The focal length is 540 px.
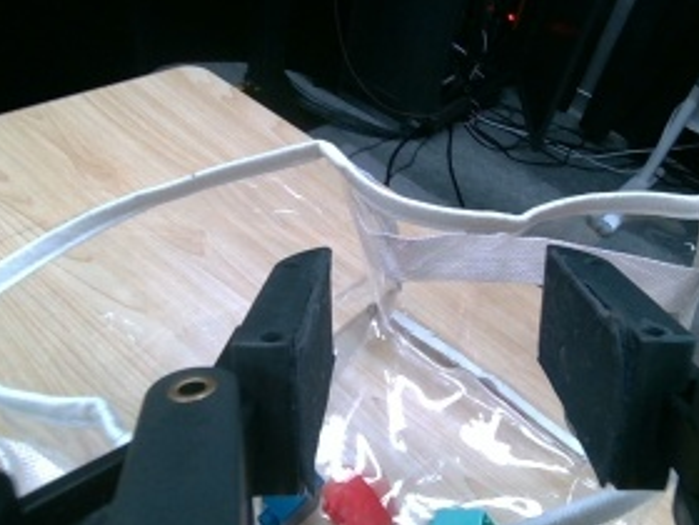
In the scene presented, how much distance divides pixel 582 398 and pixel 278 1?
1.625m

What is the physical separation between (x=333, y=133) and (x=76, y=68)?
74.6cm

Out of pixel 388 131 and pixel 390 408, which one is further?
pixel 388 131

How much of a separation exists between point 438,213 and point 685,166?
206.3cm

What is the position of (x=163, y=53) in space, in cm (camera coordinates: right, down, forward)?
(-50.7, -57.3, 151.9)

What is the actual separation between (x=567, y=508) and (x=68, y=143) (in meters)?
0.511

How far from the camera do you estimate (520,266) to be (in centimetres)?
24.9

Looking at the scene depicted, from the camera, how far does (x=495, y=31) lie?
6.132 ft

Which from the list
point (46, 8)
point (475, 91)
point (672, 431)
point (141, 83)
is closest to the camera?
point (672, 431)

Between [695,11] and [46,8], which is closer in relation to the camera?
[46,8]

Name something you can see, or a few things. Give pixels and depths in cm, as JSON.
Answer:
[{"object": "red cube", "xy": [358, 508], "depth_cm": 29.5}]

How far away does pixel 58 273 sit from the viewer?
1.284 ft

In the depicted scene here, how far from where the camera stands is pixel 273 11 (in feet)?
4.988

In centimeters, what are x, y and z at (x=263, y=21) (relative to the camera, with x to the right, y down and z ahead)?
(-24.0, -68.0, 153.7)

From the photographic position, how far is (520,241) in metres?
0.229

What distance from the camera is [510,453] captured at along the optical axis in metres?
0.337

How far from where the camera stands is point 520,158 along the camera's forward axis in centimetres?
183.3

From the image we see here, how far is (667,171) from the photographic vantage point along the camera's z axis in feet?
6.069
